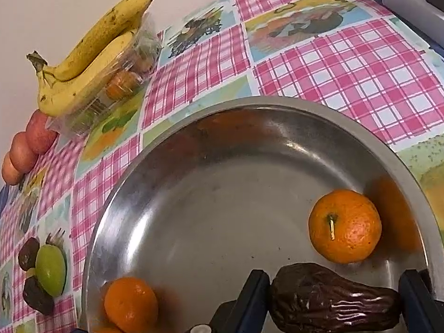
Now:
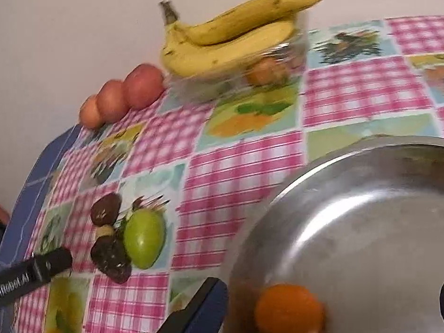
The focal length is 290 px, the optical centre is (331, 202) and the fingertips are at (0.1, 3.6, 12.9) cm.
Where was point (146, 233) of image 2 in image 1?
[48, 266]
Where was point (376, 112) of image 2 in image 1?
[198, 92]
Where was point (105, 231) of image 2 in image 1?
[30, 274]
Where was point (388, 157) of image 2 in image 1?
[188, 138]
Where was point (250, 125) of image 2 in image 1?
[109, 141]
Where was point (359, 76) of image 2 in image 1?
[195, 59]
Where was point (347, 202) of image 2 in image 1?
[169, 193]
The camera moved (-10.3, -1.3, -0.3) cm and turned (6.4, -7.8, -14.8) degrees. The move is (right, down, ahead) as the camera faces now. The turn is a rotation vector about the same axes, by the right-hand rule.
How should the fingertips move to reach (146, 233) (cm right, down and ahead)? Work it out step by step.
Match in image 1: (48, 266)
Lens distortion: too large to triangulate
Depth by eye ≈ 20.8 cm
Right of the camera ≈ -15.7 cm
Down from the camera ≈ 2.7 cm
From the fingertips = (right, down, depth) − fingertips = (-15.7, 2.7, 20.8) − (0.1, 3.6, 12.9) = (-15.8, -0.9, 7.9) cm
Is that point where the fingertips would close? no
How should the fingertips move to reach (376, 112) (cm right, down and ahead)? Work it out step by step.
Match in image 1: (198, 92)
Lens distortion: too large to triangulate
Depth by eye ≈ 25.4 cm
Right of the camera ≈ 4.1 cm
Down from the camera ≈ -8.2 cm
From the fingertips = (right, down, depth) − fingertips = (4.1, -8.2, 25.4) − (0.1, 3.6, 12.9) = (4.0, -11.8, 12.5) cm
Is that point where the fingertips would close? no
